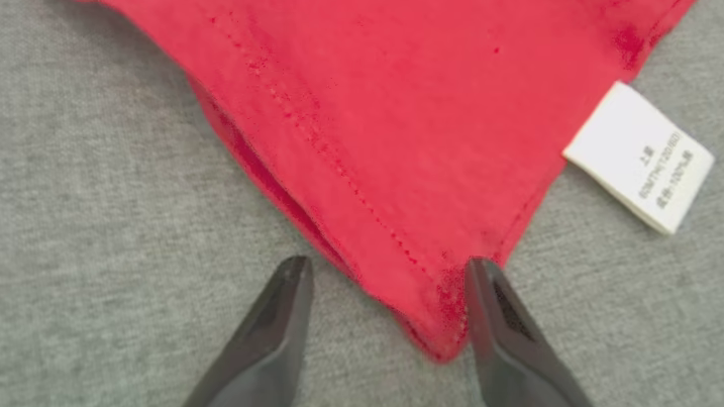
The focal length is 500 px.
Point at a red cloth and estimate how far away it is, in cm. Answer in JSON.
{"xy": [402, 36], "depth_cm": 12.0}
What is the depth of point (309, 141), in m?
0.103
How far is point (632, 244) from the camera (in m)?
0.117
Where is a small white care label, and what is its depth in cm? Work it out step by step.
Pixel: (636, 153)
Edges: (591, 116), (693, 199)
Apparent size = √((693 − 591)² + (199 − 116)²) = 132 px
Physical size ≈ 3.2 cm
Distance from the camera = focal length × physical size / apparent size = 500 × 3.2 / 132 = 12.1 cm
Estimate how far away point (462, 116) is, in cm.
11.5
